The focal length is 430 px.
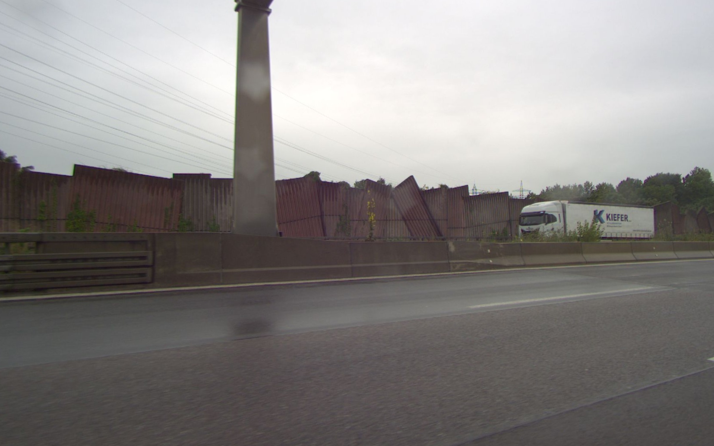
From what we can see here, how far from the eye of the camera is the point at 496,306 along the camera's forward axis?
7.43 m

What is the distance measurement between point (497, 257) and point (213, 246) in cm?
954

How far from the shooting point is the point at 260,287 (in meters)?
9.00

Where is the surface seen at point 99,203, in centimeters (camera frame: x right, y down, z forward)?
(-1654, -122, 2719)

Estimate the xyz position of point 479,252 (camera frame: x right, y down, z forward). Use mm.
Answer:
(4114, 935, 14349)

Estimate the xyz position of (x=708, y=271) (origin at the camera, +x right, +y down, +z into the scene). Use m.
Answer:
(11.29, 1.48, 13.76)

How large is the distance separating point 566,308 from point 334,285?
4.59m

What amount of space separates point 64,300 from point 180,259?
2277 mm

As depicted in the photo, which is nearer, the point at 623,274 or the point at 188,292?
the point at 188,292

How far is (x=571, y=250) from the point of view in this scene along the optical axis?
16888mm

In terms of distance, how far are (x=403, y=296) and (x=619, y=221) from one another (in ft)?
128

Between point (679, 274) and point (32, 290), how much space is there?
1651 cm

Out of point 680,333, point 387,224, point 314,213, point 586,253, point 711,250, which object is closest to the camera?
point 680,333

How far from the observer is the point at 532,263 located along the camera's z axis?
15.2m

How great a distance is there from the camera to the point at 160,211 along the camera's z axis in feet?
94.6

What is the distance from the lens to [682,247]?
69.3 ft

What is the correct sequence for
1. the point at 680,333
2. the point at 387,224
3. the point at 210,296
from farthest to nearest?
the point at 387,224, the point at 210,296, the point at 680,333

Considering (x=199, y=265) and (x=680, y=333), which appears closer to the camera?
(x=680, y=333)

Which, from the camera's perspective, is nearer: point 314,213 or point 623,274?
point 623,274

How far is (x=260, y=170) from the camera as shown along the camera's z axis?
11.9m

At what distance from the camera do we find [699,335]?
577cm

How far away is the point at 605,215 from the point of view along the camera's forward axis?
38.2 metres

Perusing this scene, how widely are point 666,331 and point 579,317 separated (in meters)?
1.11
